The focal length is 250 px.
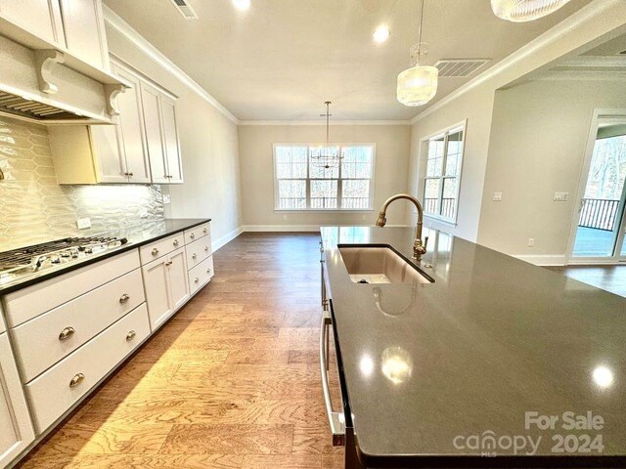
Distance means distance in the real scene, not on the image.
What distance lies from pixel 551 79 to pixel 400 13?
2.79m

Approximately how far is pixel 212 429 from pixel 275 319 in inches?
43.8

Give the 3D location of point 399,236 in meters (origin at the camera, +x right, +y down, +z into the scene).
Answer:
(0.70, 0.02, 1.99)

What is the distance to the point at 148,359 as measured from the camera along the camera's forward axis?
6.24 feet

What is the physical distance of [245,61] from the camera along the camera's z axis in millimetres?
3156

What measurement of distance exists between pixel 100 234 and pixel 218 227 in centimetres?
290

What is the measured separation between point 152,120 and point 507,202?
4754 mm

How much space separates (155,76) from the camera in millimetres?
3002

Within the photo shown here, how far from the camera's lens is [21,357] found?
3.68 ft

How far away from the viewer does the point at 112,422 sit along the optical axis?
4.60 ft

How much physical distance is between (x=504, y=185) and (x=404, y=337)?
4.05 m

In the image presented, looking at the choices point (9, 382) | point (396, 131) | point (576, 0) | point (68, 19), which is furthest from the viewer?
point (396, 131)

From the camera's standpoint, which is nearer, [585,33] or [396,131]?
[585,33]

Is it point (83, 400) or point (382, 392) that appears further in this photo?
point (83, 400)

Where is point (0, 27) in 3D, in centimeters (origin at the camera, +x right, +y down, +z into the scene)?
(-147, -97, 116)

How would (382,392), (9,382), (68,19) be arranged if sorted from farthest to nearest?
1. (68,19)
2. (9,382)
3. (382,392)

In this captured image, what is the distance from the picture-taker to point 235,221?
609cm

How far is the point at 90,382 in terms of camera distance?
1.47 meters

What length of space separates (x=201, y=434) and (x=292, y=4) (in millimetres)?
3247

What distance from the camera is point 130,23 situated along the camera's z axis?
95.7 inches

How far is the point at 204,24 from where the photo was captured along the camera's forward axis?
2443mm

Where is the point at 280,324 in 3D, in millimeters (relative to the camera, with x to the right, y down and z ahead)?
(-313, 864, 2352)

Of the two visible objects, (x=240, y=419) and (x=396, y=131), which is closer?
(x=240, y=419)
